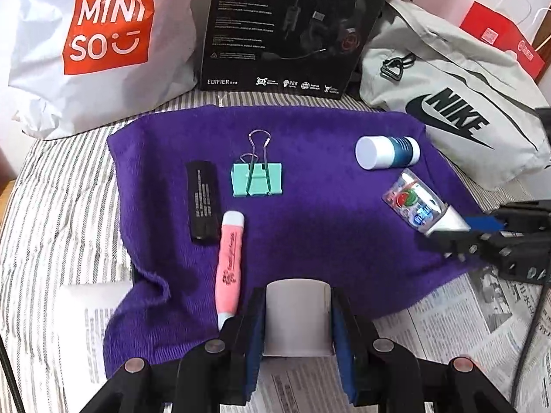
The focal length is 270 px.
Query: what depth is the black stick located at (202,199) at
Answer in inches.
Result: Roughly 7.7 in.
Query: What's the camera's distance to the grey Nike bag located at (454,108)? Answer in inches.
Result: Roughly 12.1 in.
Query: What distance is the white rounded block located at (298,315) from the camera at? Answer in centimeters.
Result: Roughly 10.0 cm.
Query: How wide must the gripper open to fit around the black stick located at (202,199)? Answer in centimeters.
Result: Roughly 2.5 cm.
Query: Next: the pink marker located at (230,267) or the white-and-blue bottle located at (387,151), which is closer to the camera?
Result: The pink marker.
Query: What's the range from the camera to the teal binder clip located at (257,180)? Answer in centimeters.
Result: Roughly 22.0 cm.
